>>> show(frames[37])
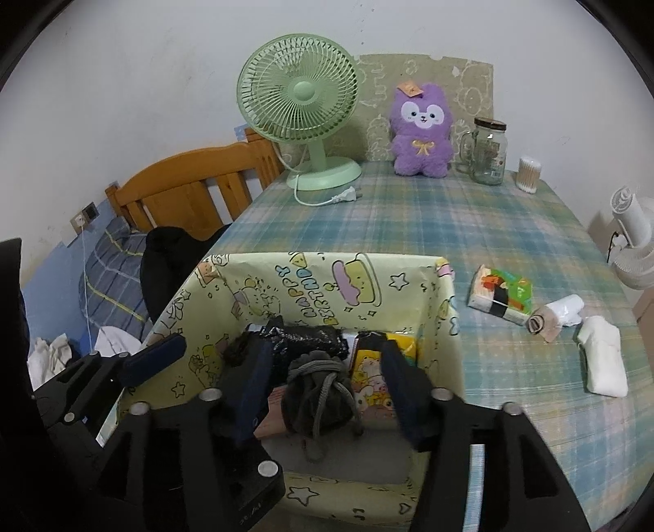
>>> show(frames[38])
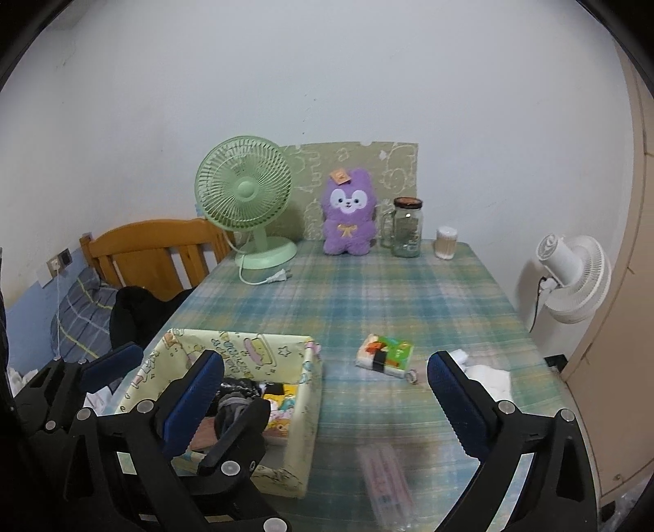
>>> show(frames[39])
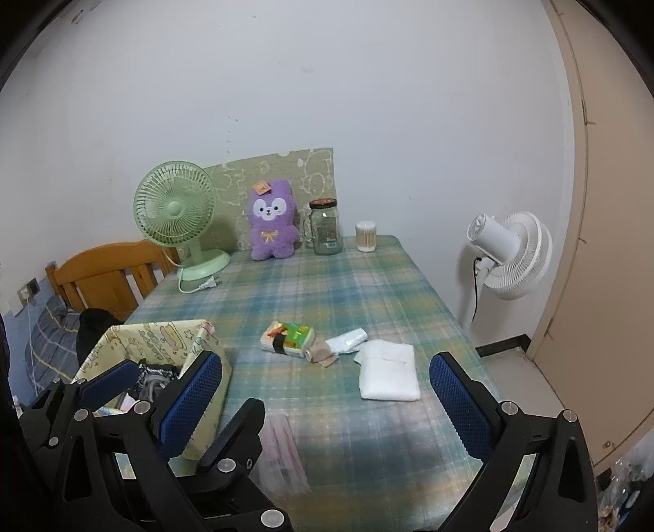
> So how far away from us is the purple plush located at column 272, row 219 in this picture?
0.643 m
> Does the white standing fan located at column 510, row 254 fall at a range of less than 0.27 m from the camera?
no
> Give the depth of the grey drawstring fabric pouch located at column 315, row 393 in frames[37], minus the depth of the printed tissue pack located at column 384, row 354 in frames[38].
-0.178 m
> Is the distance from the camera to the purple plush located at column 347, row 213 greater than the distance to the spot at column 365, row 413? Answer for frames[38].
yes
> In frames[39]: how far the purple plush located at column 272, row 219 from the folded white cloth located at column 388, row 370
0.496 m
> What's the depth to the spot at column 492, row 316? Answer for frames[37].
0.222 m
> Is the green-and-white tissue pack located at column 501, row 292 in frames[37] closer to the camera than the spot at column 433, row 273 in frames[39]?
yes
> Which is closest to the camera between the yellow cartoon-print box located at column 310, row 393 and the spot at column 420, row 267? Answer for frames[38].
the yellow cartoon-print box located at column 310, row 393
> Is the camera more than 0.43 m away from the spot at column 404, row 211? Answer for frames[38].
yes
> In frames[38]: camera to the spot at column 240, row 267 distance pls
0.612 m
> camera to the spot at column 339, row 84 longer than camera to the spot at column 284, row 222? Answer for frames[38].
no
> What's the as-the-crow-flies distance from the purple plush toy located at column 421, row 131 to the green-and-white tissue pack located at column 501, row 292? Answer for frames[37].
0.377 m
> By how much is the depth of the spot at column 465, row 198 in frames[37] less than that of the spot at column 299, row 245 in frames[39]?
0.356 m
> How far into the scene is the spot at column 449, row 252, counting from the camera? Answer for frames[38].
0.582 m
